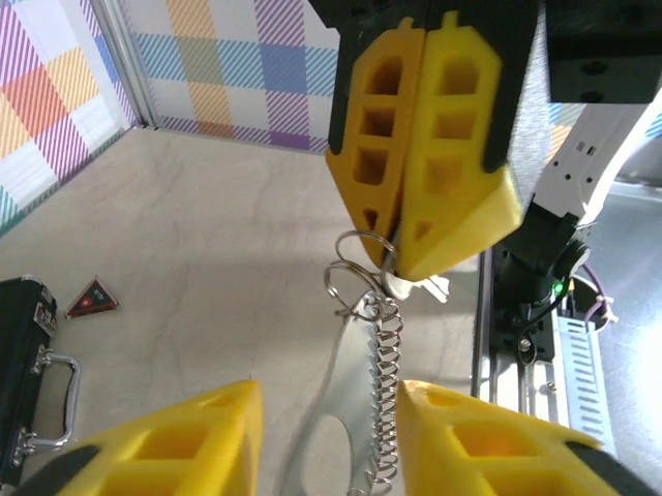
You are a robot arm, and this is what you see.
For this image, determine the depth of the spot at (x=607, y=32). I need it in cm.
11.0 cm.
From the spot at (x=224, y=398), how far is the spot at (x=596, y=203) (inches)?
16.7 in.
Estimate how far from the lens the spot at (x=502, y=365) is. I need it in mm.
459 mm.
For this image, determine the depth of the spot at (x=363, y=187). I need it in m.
0.113 m.
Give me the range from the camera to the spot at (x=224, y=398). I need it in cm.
8.1 cm.
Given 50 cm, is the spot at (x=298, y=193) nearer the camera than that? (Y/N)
N.
